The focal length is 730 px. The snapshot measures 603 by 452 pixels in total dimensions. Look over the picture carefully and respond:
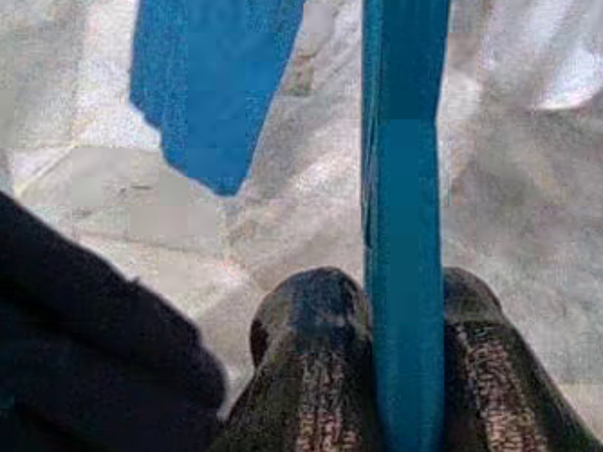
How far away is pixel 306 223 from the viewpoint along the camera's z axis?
2.791 feet

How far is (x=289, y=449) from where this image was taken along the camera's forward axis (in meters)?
0.06

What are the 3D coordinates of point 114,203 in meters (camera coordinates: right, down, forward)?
(-0.214, -0.024, 0.873)

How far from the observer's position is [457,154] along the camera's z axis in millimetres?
892

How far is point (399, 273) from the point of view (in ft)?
0.23

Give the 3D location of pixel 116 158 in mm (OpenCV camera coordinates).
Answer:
(-218, -78, 903)

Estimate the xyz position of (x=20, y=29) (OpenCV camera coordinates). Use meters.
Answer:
(-0.362, -0.252, 1.008)

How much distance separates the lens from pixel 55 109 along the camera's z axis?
0.94 m

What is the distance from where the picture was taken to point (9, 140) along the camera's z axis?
3.020 ft

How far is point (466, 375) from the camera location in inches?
2.62

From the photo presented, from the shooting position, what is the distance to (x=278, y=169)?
88.9 centimetres

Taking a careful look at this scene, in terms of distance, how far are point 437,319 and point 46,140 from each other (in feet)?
3.00

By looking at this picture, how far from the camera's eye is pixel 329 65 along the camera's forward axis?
0.97 metres

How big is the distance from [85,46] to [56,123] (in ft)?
0.41

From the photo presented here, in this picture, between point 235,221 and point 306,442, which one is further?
point 235,221

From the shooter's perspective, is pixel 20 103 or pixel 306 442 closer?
pixel 306 442

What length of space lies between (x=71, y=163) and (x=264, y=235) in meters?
0.25

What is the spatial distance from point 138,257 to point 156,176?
0.11 metres

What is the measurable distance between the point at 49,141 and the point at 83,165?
5.6 centimetres
